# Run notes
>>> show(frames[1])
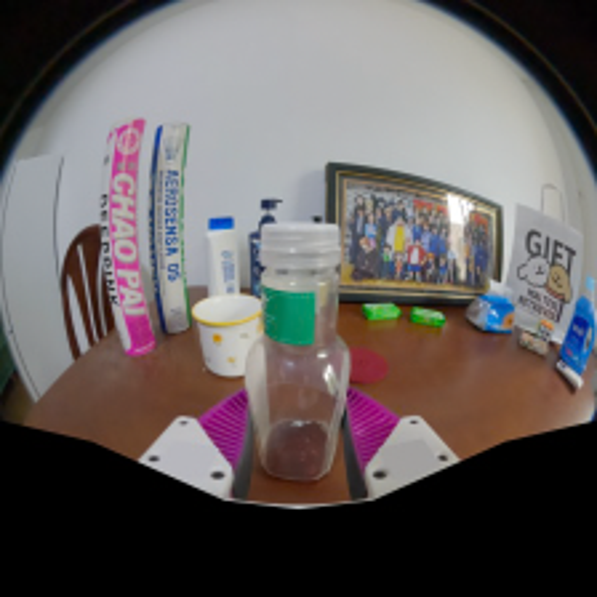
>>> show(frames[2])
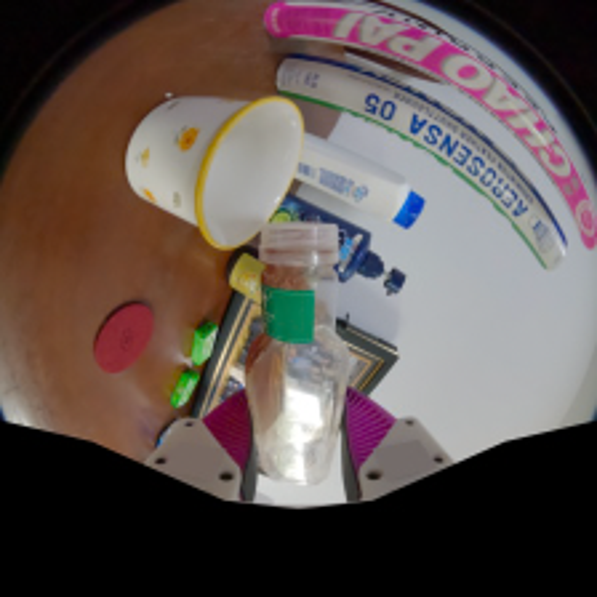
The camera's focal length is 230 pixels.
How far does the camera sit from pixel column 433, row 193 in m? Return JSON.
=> {"result_m": 0.384}
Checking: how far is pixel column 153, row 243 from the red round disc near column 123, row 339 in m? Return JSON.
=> {"result_m": 0.104}
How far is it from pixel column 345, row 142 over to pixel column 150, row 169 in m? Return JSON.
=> {"result_m": 0.430}
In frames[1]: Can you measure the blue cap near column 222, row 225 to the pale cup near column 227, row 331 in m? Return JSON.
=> {"result_m": 0.229}
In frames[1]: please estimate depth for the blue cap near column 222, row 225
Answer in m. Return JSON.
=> {"result_m": 0.401}
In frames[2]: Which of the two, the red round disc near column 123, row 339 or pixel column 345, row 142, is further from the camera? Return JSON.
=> {"result": "pixel column 345, row 142"}
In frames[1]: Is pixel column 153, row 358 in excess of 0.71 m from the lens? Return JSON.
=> {"result": false}
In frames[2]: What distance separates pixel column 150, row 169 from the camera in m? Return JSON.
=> {"result_m": 0.091}
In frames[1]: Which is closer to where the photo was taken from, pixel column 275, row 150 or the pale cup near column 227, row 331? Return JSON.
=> {"result": "pale cup near column 227, row 331"}
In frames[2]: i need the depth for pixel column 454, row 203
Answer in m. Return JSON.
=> {"result_m": 0.377}
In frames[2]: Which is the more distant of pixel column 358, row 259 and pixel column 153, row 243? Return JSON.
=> {"result": "pixel column 358, row 259"}
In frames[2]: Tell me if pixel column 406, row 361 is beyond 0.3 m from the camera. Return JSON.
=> {"result": true}
